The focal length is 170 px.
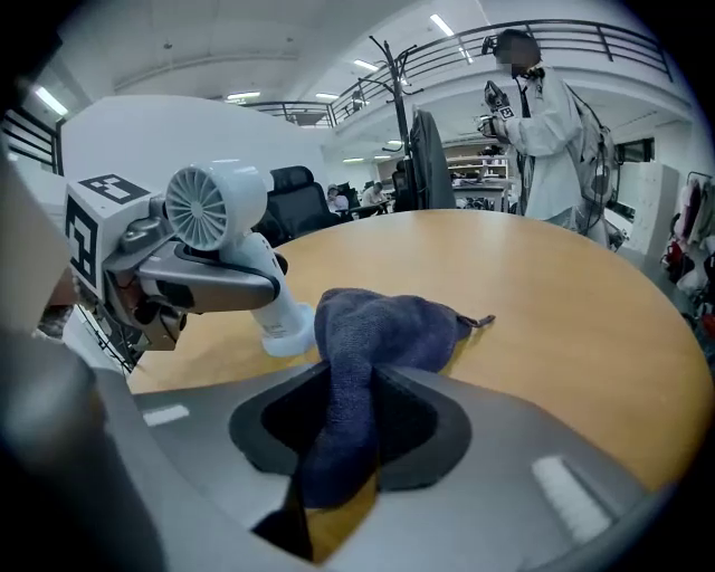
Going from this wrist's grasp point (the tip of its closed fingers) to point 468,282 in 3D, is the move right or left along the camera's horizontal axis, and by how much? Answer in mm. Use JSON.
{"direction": "right", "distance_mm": 140}

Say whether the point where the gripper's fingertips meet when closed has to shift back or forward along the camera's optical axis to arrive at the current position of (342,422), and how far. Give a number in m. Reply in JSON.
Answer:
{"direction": "back", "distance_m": 0.025}

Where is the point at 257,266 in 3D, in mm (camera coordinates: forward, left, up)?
(123, 79, 11)

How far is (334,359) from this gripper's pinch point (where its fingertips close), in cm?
1.1

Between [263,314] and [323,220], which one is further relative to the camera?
[323,220]

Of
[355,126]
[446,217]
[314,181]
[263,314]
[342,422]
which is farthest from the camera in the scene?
[355,126]

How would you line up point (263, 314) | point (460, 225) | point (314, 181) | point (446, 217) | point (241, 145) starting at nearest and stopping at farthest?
point (263, 314) < point (460, 225) < point (446, 217) < point (314, 181) < point (241, 145)

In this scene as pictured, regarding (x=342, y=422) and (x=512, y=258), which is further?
(x=512, y=258)

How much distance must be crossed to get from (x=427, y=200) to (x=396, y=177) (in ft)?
4.639

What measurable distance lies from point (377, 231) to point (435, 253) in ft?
0.734

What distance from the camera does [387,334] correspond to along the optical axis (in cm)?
10.6

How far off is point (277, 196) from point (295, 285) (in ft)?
2.911

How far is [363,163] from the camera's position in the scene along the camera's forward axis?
4.726 meters

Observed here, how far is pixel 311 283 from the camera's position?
0.884 ft

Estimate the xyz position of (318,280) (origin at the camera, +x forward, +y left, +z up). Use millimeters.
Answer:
(270, 61, -2)

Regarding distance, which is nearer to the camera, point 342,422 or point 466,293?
point 342,422

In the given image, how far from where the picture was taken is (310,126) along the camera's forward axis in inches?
127.26

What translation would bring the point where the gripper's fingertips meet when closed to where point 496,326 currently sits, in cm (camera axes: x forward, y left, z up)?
(1.1, -12.7, 1.2)

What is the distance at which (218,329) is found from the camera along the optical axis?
20.7 centimetres

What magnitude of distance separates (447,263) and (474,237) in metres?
0.131

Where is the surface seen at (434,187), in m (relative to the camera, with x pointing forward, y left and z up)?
(0.656, -0.344, 0.412)

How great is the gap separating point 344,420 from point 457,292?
16.2cm

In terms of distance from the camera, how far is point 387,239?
37.9 centimetres

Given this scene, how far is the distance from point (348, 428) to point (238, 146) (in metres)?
2.787

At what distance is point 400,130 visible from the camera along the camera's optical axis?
695 mm

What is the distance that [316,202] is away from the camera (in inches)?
43.05

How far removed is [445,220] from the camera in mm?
430
